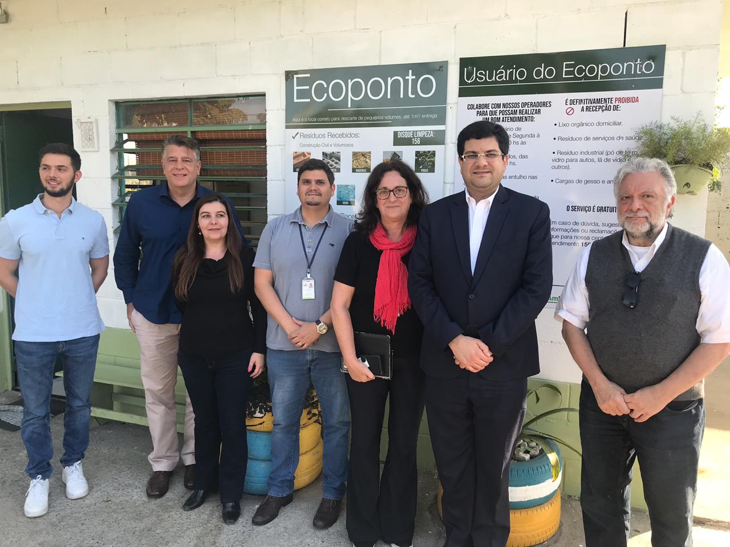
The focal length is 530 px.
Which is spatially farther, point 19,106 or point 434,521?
point 19,106

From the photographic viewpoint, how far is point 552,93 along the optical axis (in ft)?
9.45

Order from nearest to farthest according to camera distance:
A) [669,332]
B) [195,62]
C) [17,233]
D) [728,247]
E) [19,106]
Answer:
[669,332], [17,233], [195,62], [19,106], [728,247]

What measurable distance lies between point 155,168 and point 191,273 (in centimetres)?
167

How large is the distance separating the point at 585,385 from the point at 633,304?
45 centimetres

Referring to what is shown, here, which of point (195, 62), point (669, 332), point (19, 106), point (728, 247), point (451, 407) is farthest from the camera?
point (728, 247)

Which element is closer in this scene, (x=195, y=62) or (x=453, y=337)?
(x=453, y=337)

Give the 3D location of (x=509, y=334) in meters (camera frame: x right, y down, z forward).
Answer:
(0.56, 0.24, 2.07)

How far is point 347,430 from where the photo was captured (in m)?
2.80

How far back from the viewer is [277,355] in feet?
8.87

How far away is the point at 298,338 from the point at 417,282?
71 centimetres

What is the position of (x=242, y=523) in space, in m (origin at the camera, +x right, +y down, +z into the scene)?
(-0.65, 1.32, 2.78)

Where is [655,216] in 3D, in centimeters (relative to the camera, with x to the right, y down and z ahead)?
(106, -21, 194)

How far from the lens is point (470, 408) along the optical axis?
89.4 inches

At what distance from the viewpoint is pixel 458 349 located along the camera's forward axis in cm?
212

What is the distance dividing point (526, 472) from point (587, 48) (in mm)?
2211

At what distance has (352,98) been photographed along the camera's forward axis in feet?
10.8

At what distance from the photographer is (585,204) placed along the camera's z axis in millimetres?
2873

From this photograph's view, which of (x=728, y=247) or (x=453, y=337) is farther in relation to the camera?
(x=728, y=247)

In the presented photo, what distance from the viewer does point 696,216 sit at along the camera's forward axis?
2.74 meters

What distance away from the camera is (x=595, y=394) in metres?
2.10

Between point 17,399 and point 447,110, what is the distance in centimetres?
419

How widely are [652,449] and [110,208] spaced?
148 inches
